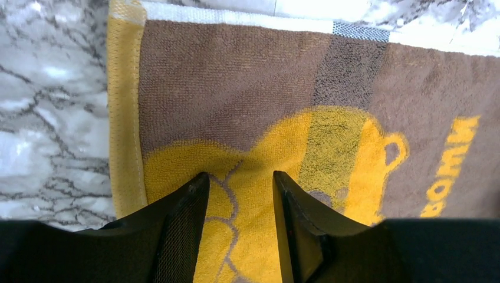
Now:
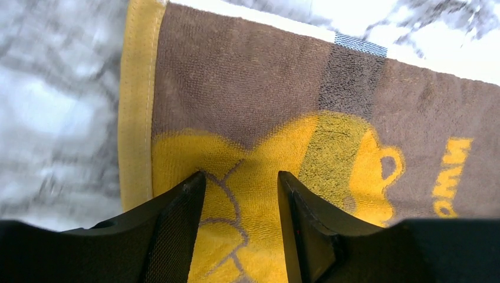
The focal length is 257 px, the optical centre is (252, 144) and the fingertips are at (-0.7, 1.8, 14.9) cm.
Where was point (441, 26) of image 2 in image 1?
[430, 20]
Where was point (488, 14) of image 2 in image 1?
[484, 3]
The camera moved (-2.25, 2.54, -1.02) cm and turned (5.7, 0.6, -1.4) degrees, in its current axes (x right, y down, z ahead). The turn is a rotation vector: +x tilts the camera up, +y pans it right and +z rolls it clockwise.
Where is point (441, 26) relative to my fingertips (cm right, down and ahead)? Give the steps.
Same point in image 1: (430, 20)
Lens distortion: small
Without the rotation = (430, 20) rotated by (-5.7, -0.6, 1.4) degrees = (422, 55)
Shift in y = 55 − 26 = 29 px
Pixels from centre = 55 − 144 = -89 px
Depth = (focal length × move down − pixels from centre × move ahead) ÷ shift = (257 × 2.54 − (-89) × (-1.02)) ÷ 29 = (652.78 − 90.78) ÷ 29 = 562 ÷ 29 = 19.4 cm
Right of the camera ≈ 14.5 cm
Down from the camera ≈ -9.0 cm
Offset = (right, down, depth) − fingertips = (14.5, -9.0, 19.4) − (-0.7, 1.8, 14.9) = (15.2, -10.8, 4.5) cm
Between the fingers? no
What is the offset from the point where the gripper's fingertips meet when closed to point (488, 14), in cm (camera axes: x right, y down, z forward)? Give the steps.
Same point in image 1: (484, 3)
Lens distortion: small
Without the rotation = (484, 3) rotated by (-5.7, -0.6, 1.4) degrees = (472, 41)
Shift in y = 41 − 14 = 27 px
Pixels from centre = 41 − 144 = -103 px
Depth = (focal length × move down − pixels from centre × move ahead) ÷ shift = (257 × 2.54 − (-103) × (-1.02)) ÷ 27 = (652.78 − 105.06) ÷ 27 = 547.72 ÷ 27 = 20.3 cm
Right of the camera ≈ 18.9 cm
Down from the camera ≈ -10.4 cm
Offset = (right, down, depth) − fingertips = (18.9, -10.4, 20.3) − (-0.7, 1.8, 14.9) = (19.6, -12.2, 5.4) cm
Between the fingers? no
